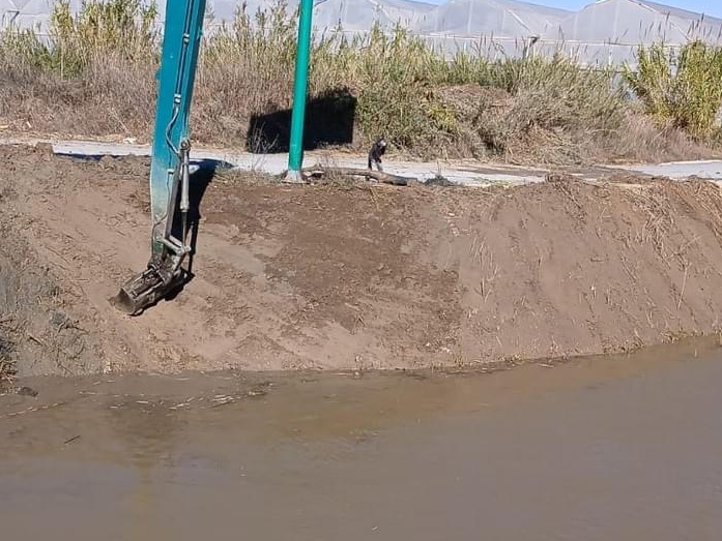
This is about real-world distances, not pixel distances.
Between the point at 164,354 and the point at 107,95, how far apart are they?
8.82 metres

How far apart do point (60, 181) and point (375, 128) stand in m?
7.95

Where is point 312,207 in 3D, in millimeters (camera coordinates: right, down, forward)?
(-522, -677, 10578)

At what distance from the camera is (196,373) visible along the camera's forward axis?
872 centimetres

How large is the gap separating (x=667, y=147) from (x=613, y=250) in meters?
9.87

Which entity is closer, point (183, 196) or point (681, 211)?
point (183, 196)

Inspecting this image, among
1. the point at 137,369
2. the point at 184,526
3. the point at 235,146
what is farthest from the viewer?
the point at 235,146

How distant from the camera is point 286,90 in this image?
1698 centimetres

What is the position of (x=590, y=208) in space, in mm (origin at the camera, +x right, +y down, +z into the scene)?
(2667, -723, 11588)

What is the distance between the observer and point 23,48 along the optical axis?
17240 mm

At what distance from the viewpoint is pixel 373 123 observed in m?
16.8

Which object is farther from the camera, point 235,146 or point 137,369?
point 235,146

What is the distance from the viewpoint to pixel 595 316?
10.6m

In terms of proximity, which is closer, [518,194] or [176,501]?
[176,501]

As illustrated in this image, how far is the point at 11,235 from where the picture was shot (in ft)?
29.4

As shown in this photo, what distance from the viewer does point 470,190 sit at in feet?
37.4

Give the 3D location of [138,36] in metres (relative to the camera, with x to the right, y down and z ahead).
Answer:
(-4.10, -4.31, 18.03)

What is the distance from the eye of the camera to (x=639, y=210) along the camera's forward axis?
1200 cm

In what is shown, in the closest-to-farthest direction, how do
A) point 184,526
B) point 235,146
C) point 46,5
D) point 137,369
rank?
point 184,526
point 137,369
point 235,146
point 46,5

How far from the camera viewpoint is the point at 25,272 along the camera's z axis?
875 cm

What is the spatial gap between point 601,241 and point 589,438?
149 inches

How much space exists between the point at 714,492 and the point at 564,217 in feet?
15.4

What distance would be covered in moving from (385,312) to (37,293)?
328cm
